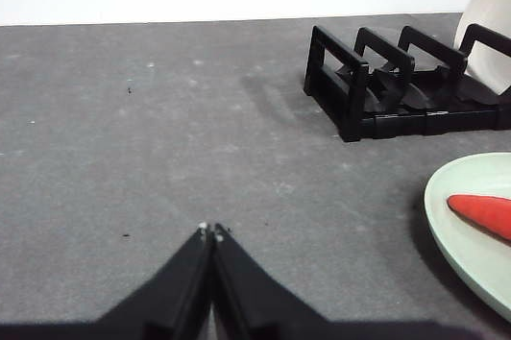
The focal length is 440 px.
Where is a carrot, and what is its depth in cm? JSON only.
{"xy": [488, 211], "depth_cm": 30.2}
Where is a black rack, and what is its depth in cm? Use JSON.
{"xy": [392, 99], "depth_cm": 41.9}
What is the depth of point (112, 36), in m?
0.681
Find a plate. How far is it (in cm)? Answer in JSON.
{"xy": [479, 257], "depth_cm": 28.8}
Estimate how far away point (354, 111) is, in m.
0.409
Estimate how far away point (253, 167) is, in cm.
38.2
